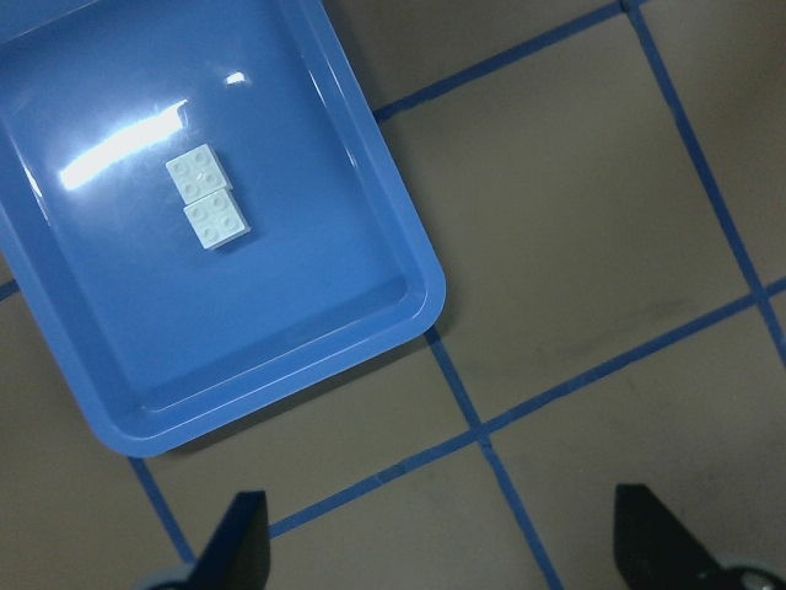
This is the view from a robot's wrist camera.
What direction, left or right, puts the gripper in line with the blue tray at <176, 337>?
Left, as far as I can tell.
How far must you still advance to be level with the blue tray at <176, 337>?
Estimated 258 mm.
